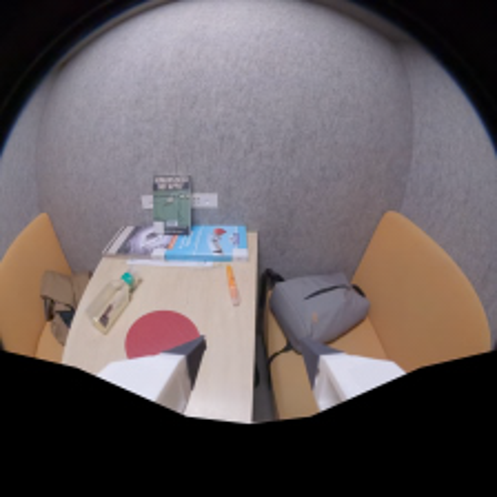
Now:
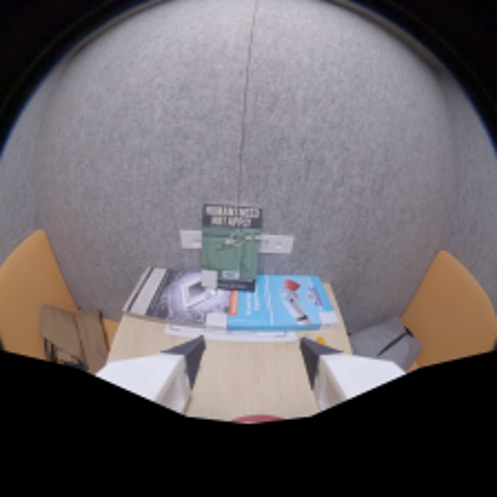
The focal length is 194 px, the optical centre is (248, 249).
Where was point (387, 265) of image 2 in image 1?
[315, 218]
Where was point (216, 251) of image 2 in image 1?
[162, 207]
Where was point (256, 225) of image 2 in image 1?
[186, 187]
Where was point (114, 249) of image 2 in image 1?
[99, 216]
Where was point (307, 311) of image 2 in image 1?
[223, 247]
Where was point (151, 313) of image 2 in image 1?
[119, 252]
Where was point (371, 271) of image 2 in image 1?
[298, 224]
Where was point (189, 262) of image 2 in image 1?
[149, 220]
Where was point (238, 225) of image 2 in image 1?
[175, 188]
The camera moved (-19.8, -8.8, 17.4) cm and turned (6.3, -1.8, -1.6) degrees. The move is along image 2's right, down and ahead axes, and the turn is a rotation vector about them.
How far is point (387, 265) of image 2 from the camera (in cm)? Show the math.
In image 1: (315, 218)
Lens distortion: too large to triangulate
Depth ≈ 55.2 cm
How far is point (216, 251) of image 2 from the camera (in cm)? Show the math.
In image 1: (162, 207)
Lens distortion: too large to triangulate
Depth ≈ 46.0 cm
